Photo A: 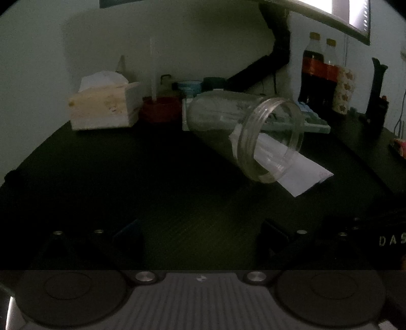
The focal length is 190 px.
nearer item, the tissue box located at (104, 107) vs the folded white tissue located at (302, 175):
folded white tissue
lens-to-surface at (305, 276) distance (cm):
5.3
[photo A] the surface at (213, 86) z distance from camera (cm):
44.8
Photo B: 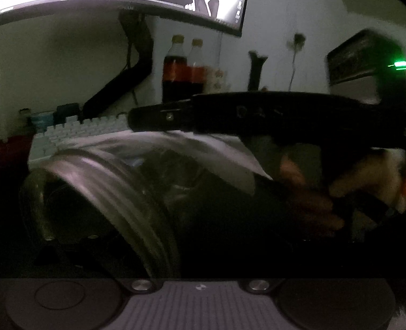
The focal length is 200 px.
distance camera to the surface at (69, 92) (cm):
45.2
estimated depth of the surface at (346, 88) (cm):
11.5
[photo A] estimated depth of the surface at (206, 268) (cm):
12.9
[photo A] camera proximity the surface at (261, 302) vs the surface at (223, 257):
surface at (261, 302)
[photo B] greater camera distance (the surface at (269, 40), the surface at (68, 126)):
surface at (269, 40)
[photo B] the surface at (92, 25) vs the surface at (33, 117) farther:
surface at (92, 25)
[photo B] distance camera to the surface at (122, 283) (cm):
5.8
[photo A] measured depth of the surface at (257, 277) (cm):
5.8
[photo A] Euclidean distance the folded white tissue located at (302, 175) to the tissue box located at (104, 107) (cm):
34.9
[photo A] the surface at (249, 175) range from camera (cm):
18.4
